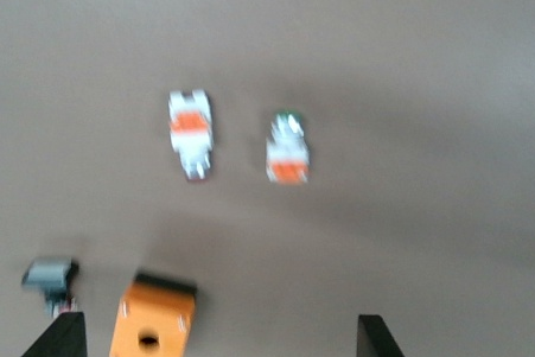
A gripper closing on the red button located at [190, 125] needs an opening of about 4.0cm.
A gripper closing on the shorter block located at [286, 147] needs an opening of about 3.9cm.
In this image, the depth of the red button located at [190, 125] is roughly 43.4cm.
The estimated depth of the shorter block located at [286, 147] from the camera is 43.8cm.
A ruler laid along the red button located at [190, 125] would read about 8.4cm.
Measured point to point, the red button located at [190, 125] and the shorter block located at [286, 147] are 9.3cm apart.
